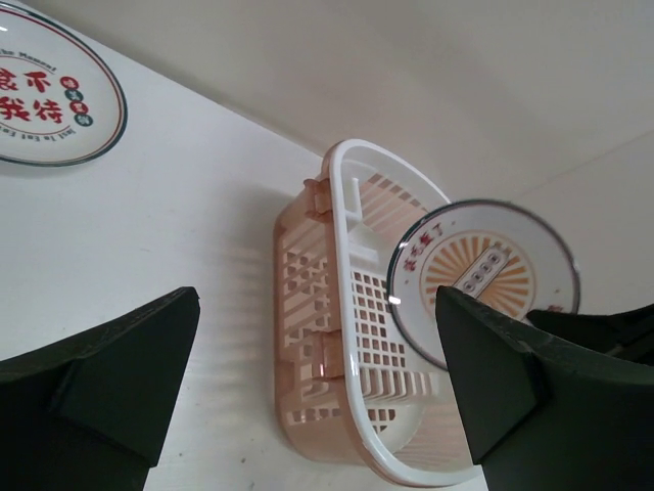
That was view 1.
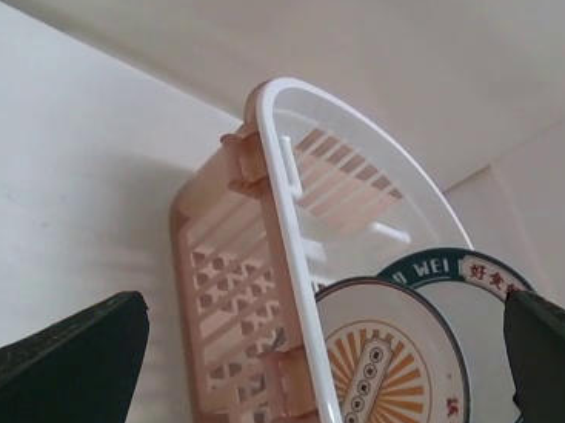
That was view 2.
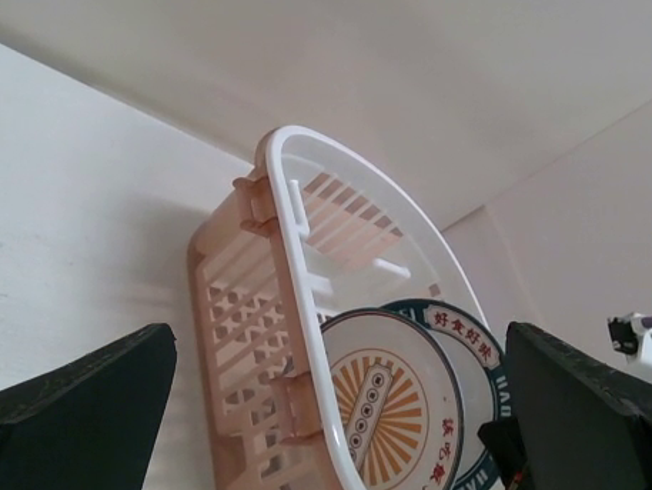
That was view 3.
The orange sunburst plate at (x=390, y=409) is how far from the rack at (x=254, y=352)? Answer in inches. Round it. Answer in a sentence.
The distance from the rack at (x=254, y=352) to the orange sunburst plate at (x=390, y=409) is 5 in.
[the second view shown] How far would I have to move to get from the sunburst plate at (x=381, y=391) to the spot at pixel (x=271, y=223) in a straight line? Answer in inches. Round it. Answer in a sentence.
Measured point to point, the sunburst plate at (x=381, y=391) and the spot at pixel (x=271, y=223) are 6 in apart.
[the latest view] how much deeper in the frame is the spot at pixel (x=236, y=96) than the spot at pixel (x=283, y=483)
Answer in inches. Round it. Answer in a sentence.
Subtracting the depth of the spot at pixel (x=283, y=483) from that of the spot at pixel (x=236, y=96) gives 11 in.
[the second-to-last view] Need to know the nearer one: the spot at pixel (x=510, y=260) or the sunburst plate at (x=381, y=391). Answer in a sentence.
Measured from the camera, the closer of the spot at pixel (x=510, y=260) and the sunburst plate at (x=381, y=391) is the sunburst plate at (x=381, y=391).
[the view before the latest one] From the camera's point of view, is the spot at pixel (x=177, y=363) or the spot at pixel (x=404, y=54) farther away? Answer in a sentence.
When the spot at pixel (x=404, y=54) and the spot at pixel (x=177, y=363) are compared by camera distance, the farther is the spot at pixel (x=404, y=54).
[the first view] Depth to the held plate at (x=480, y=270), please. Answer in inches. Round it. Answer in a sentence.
Measured from the camera, the held plate at (x=480, y=270) is 17 in away.
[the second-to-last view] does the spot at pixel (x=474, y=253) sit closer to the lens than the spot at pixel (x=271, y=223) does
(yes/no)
No.
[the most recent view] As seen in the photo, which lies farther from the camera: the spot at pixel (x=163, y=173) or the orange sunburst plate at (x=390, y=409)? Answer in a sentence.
Depth comparison of the spot at pixel (x=163, y=173) and the orange sunburst plate at (x=390, y=409): the farther is the spot at pixel (x=163, y=173).
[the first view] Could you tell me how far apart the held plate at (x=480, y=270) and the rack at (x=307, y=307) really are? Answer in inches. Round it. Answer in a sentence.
The vector from the held plate at (x=480, y=270) to the rack at (x=307, y=307) has a length of 8 in.
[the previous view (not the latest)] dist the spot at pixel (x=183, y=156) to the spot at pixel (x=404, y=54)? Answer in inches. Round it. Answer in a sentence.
The distance separating the spot at pixel (x=183, y=156) and the spot at pixel (x=404, y=54) is roughly 12 in.
